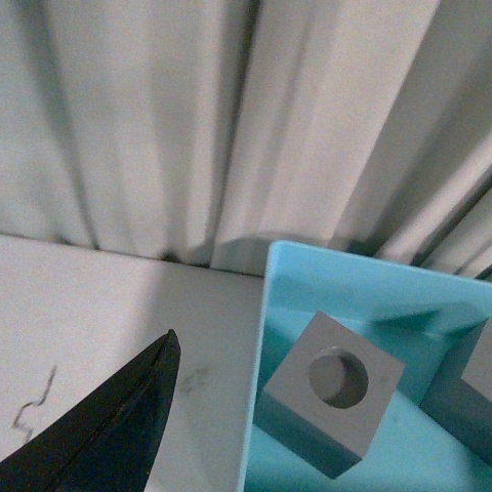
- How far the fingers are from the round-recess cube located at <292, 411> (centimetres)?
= 22.0
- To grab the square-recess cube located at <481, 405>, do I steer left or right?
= right
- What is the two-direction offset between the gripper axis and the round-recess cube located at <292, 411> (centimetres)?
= left 1.5 / down 18.2
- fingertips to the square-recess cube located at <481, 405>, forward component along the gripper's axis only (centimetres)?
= 16.4
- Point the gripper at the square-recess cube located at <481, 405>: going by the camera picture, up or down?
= down
